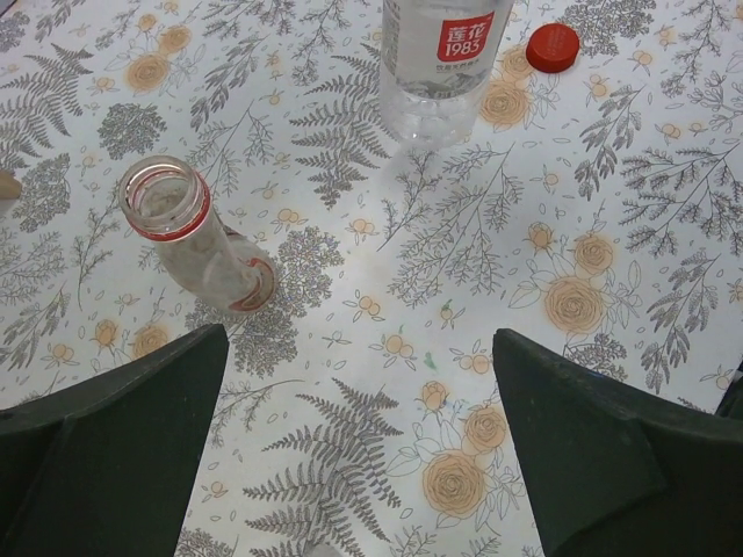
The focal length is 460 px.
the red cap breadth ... 3.9 centimeters
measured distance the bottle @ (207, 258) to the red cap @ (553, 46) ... 31.7 centimeters
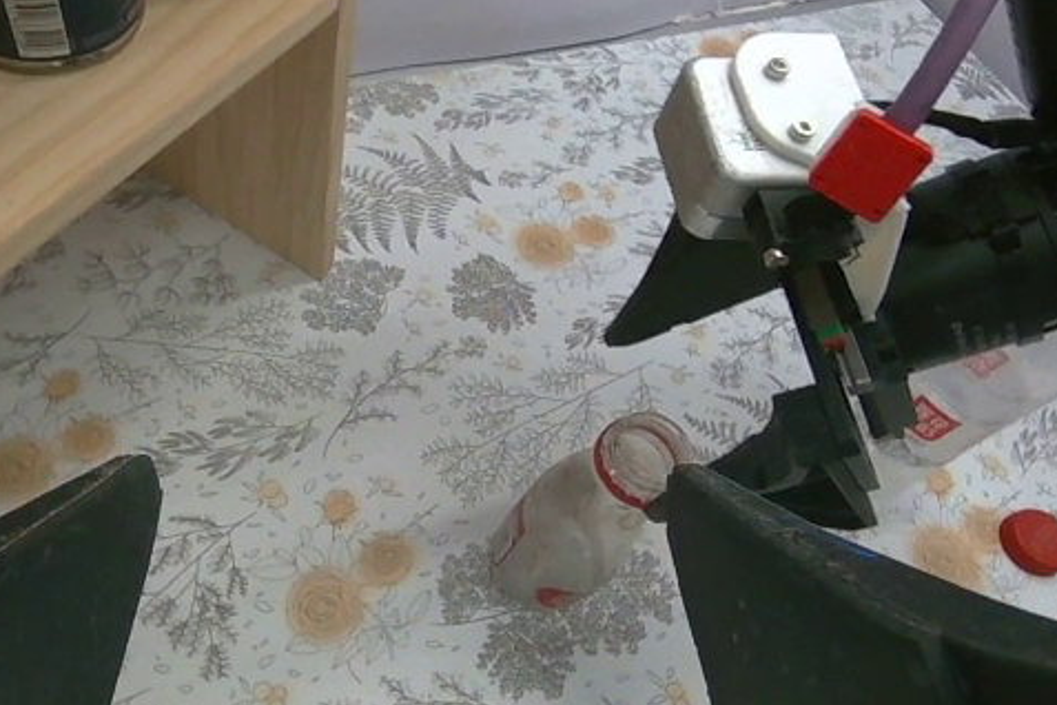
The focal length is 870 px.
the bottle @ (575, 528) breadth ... 5.0 centimeters
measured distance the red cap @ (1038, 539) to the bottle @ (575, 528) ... 33.0 centimeters
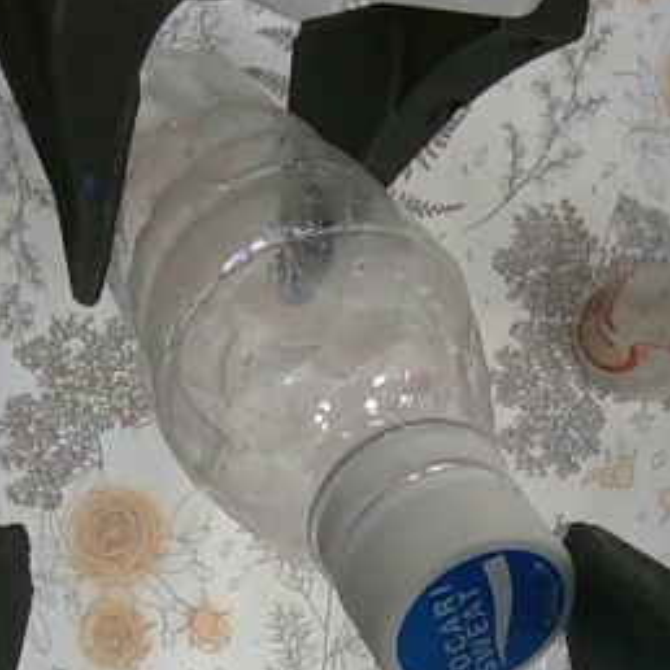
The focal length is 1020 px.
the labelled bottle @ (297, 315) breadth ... 5.9 centimeters
